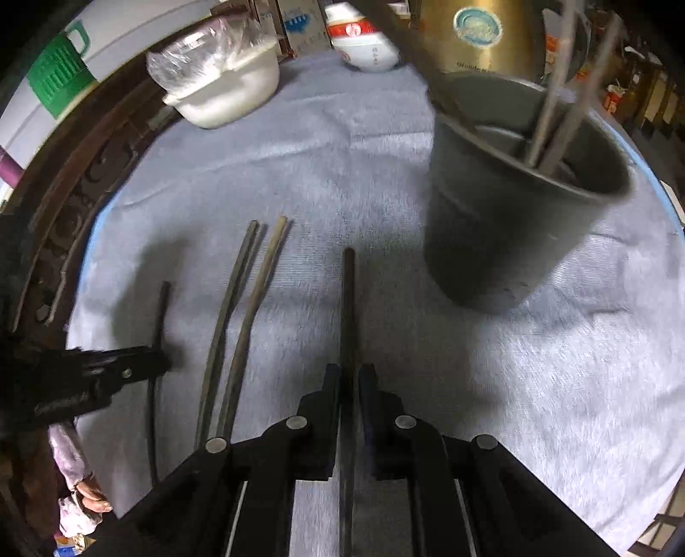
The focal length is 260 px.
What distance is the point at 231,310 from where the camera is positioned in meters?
0.163

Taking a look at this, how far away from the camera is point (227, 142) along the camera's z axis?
0.833 ft

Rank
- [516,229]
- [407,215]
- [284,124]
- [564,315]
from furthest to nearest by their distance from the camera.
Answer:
[284,124] → [407,215] → [564,315] → [516,229]

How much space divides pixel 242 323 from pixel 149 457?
143 mm

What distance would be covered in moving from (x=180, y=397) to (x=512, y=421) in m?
0.209

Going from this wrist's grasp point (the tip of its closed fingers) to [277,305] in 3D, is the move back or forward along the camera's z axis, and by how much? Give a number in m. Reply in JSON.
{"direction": "forward", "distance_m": 0.029}

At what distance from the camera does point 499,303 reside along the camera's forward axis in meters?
0.117

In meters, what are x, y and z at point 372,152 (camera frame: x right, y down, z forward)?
(0.021, -0.124, 0.193)

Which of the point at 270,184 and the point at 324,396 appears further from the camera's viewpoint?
the point at 270,184

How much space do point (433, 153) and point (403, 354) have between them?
9.7cm

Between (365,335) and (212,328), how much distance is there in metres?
0.103

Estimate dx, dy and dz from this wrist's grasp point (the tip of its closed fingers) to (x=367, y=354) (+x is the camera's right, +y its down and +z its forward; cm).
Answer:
(1.0, -0.9, 0.8)

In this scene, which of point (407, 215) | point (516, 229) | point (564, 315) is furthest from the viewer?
point (407, 215)

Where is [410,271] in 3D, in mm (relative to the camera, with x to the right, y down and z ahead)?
(38, -18, 150)

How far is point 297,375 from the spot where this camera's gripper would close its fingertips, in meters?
0.031

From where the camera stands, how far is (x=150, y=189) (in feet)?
0.861

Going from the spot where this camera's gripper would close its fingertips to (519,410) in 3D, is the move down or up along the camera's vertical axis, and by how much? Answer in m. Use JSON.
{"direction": "down", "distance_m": 0.022}

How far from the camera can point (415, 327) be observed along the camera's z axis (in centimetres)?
13.8

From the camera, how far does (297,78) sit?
300mm

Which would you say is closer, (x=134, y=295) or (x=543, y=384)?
(x=543, y=384)

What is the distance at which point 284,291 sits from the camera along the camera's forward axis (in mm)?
161

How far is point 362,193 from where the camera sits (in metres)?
0.178

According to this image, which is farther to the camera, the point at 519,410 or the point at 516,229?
the point at 519,410

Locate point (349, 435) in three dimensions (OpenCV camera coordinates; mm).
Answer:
(2, 66, 120)

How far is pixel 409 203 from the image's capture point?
6.60 inches

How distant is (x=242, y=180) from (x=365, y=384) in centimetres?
21.2

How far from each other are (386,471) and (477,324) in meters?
0.097
